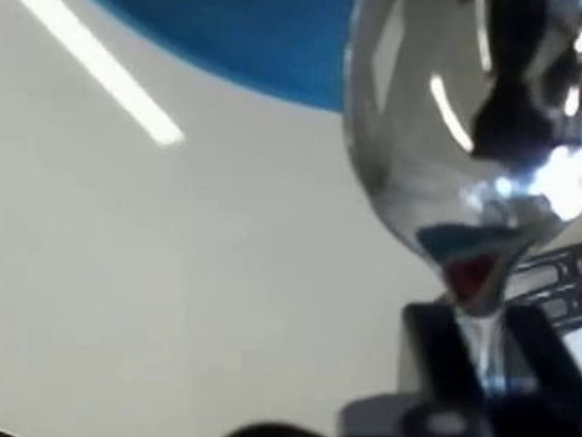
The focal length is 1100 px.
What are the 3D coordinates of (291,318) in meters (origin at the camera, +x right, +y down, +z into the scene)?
(0.000, 0.043, 0.471)

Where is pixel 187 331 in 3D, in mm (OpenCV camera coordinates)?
(-45, 49, 471)

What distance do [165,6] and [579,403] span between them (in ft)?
0.284

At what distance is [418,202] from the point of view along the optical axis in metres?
0.158

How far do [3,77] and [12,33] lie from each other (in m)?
0.019

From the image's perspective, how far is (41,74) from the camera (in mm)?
291

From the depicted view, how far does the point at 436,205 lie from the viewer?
0.157 meters

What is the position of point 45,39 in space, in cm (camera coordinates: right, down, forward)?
(-6.2, -4.5, 27.9)

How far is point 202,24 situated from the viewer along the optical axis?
176mm

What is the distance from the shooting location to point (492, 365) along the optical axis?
0.500ft

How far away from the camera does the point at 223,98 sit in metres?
0.312

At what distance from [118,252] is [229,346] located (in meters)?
0.114

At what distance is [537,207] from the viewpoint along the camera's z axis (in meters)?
0.157

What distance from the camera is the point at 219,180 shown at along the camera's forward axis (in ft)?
1.164

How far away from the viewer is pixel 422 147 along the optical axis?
15.4 cm

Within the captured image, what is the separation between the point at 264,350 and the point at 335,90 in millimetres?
328
